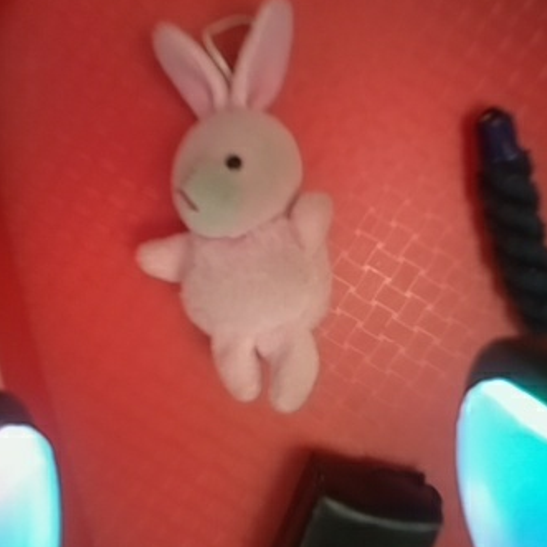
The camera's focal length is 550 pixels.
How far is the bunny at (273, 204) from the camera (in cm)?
14.0
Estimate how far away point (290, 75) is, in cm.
16.1
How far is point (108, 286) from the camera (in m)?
0.16
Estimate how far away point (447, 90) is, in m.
0.17
